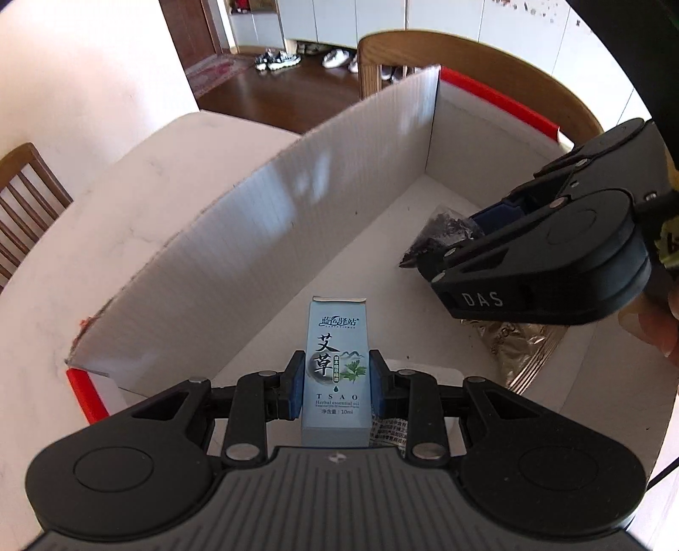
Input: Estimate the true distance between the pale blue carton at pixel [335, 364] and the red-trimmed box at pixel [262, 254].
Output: about 7.1 cm
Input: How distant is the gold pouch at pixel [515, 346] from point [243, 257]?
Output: about 16.0 cm
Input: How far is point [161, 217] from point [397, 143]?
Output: about 22.4 cm
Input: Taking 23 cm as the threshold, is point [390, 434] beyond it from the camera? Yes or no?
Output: no
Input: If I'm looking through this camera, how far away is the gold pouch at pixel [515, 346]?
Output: about 16.4 cm
